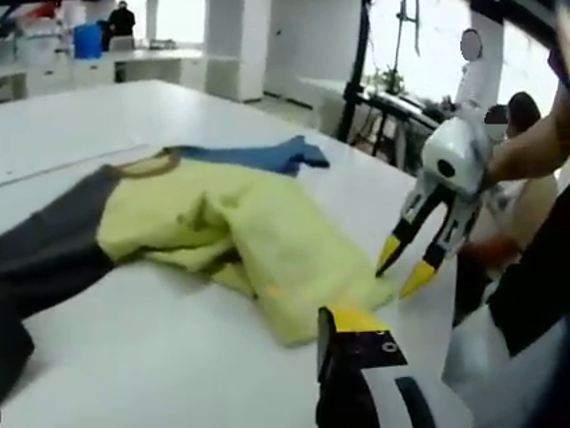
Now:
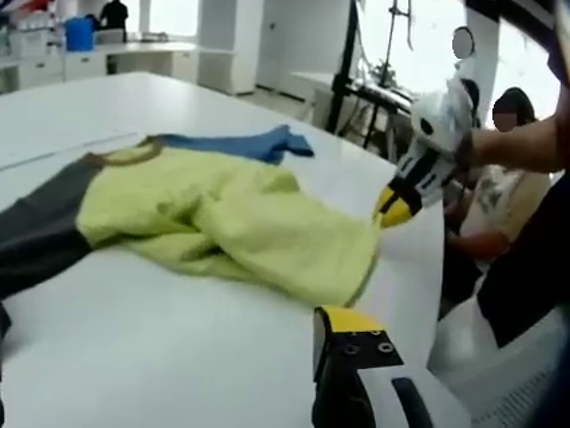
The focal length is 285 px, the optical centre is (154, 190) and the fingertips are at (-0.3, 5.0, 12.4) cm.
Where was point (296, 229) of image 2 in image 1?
[313, 242]
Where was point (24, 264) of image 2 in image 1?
[44, 282]
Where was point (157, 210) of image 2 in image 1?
[177, 224]
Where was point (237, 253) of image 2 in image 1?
[256, 268]
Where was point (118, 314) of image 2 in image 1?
[141, 334]
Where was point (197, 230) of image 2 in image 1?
[217, 244]
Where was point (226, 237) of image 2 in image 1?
[246, 250]
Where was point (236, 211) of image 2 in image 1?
[256, 224]
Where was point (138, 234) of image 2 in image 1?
[159, 248]
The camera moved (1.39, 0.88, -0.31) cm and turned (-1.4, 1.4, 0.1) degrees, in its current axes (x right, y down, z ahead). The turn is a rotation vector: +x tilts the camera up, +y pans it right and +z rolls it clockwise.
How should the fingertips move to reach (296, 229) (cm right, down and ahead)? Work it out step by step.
Same point in image 1: (313, 242)
Lens distortion: too large to triangulate
Depth by eye ≈ 28.7 cm
Right of the camera ≈ 15.8 cm
Down from the camera ≈ 4.3 cm
From the fingertips = (right, down, depth) − fingertips = (15.8, 4.3, 28.7) − (-0.3, 5.0, 12.4) = (16.1, -0.7, 16.3) cm
Would the fingertips close on that exact spot? no
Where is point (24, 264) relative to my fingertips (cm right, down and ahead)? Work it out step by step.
Same point in image 1: (44, 282)
Lens distortion: too large to triangulate
Depth by eye ≈ 23.6 cm
Right of the camera ≈ -11.9 cm
Down from the camera ≈ 6.8 cm
From the fingertips = (right, down, depth) − fingertips = (-11.9, 6.8, 23.6) − (-0.3, 5.0, 12.4) = (-11.6, 1.8, 11.2) cm
Would the fingertips close on that exact spot? no
